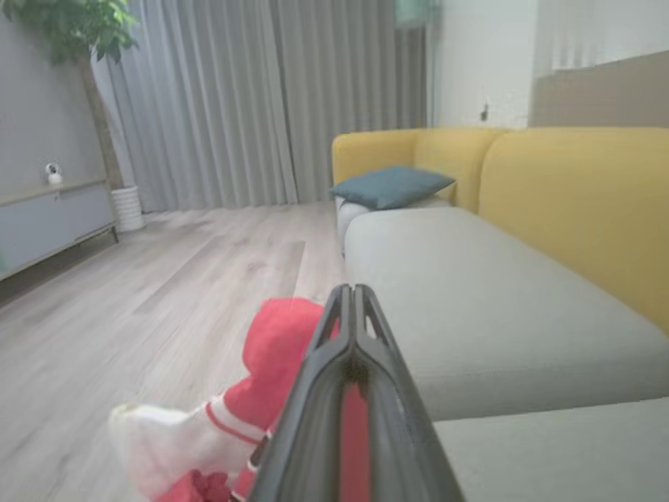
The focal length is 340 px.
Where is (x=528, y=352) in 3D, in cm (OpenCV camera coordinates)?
(32.8, 17.1, 54.9)

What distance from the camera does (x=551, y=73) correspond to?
150.7cm

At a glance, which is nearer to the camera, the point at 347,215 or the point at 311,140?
the point at 347,215

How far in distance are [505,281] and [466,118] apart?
2.02 metres

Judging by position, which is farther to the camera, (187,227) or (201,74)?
(201,74)

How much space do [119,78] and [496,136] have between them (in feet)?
11.90

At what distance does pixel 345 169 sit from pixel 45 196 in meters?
1.98

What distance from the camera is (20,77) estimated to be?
236.2 centimetres

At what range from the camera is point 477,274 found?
805 millimetres

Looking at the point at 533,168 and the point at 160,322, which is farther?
the point at 160,322

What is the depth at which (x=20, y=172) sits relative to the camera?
7.593ft

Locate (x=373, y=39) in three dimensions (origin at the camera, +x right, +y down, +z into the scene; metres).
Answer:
(0.379, -2.031, 3.299)

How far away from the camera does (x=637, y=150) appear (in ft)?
2.35

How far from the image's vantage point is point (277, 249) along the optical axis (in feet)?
7.47

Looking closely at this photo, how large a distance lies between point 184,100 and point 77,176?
49.44 inches

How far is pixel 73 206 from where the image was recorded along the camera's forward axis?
7.483ft

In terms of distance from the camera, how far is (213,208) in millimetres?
3762

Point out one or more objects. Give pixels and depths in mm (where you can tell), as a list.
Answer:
- sofa seat (496, 313): 641 mm
- wooden floor (112, 292): 1805 mm
- garment (272, 348)
